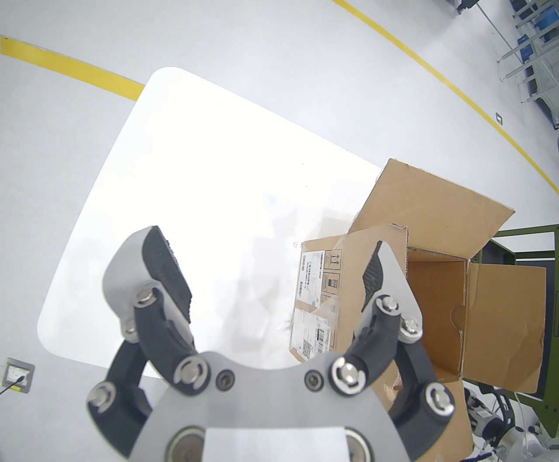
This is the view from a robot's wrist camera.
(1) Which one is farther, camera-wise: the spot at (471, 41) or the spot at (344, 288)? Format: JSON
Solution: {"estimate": "spot at (471, 41)"}
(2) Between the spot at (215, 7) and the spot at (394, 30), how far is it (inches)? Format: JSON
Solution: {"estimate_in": 61.4}
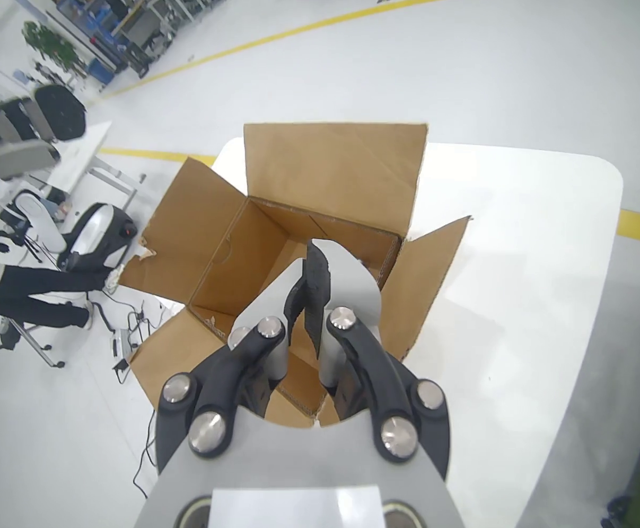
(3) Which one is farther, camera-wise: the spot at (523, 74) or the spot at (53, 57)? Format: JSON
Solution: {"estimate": "spot at (53, 57)"}
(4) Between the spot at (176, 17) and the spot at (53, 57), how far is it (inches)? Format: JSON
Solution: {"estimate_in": 106.8}
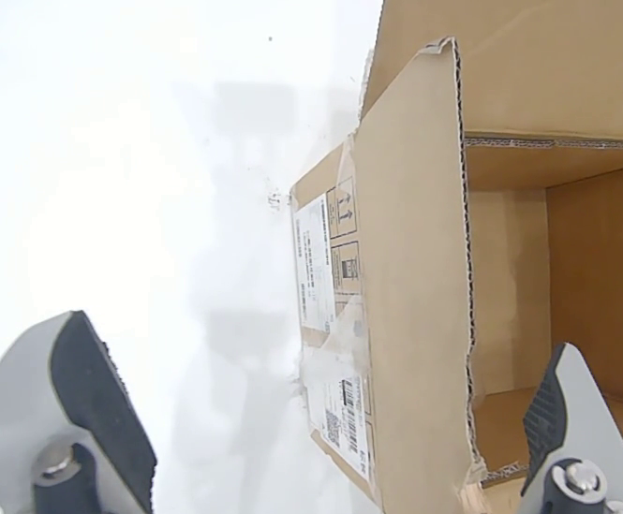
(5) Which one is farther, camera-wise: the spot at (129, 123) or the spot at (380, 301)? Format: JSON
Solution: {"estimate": "spot at (129, 123)"}
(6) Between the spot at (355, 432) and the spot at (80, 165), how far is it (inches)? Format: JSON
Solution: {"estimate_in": 11.7}
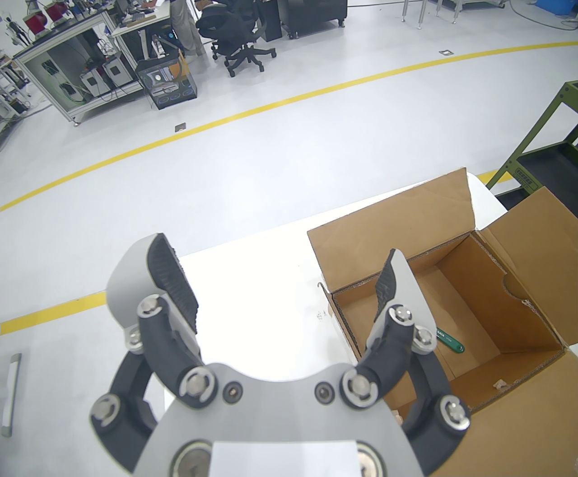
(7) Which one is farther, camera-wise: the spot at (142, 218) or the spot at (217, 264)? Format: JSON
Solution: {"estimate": "spot at (142, 218)"}
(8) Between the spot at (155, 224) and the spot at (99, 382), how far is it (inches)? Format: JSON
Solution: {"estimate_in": 39.9}
